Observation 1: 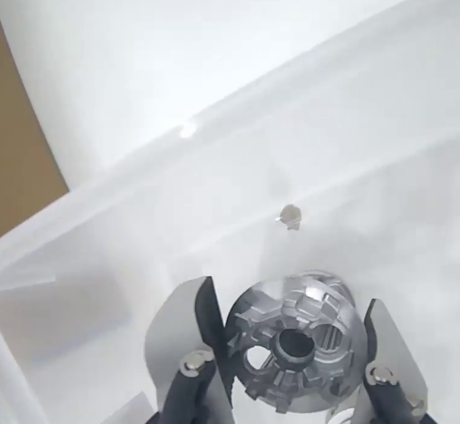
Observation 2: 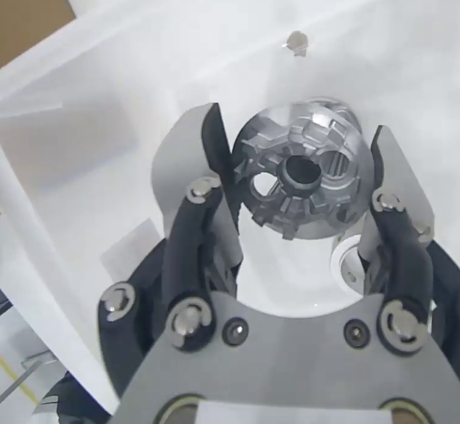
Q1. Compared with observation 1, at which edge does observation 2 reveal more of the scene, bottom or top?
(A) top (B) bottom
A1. B

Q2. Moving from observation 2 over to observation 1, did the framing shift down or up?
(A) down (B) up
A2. B

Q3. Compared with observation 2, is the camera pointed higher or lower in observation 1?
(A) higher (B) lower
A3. A

